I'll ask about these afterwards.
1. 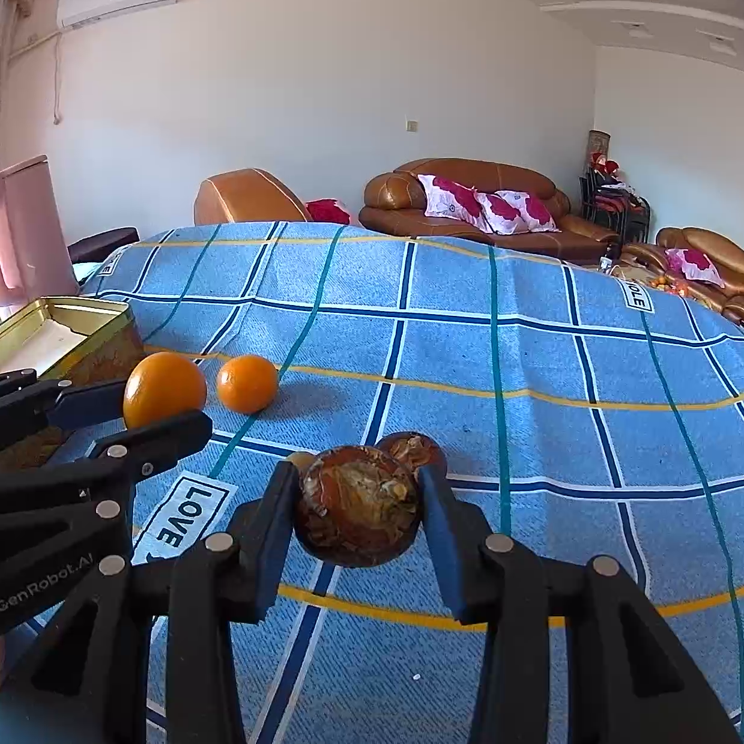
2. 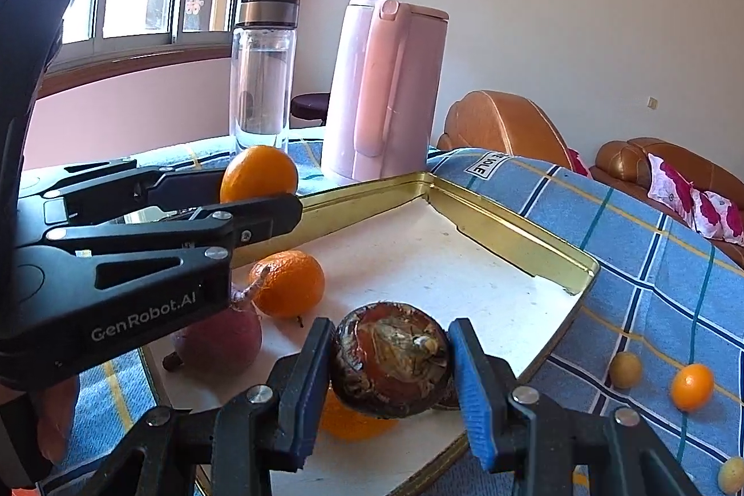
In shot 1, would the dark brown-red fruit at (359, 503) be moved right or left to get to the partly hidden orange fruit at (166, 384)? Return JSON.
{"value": "left"}
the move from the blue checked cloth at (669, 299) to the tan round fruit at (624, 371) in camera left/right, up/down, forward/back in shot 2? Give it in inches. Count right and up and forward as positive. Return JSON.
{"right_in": -5.0, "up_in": -1.1, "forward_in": -3.3}
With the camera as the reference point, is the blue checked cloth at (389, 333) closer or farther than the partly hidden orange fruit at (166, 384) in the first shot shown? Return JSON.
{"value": "farther"}
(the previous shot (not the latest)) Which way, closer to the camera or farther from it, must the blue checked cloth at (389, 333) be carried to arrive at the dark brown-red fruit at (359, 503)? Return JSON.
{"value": "closer"}
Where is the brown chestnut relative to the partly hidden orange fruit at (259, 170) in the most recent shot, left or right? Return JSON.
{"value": "right"}
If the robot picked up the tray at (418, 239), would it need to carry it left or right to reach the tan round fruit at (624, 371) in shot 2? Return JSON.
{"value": "right"}
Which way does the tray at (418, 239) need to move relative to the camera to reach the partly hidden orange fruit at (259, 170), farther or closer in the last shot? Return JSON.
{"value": "closer"}
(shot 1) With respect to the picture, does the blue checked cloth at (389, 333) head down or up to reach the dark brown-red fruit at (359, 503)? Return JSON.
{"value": "down"}
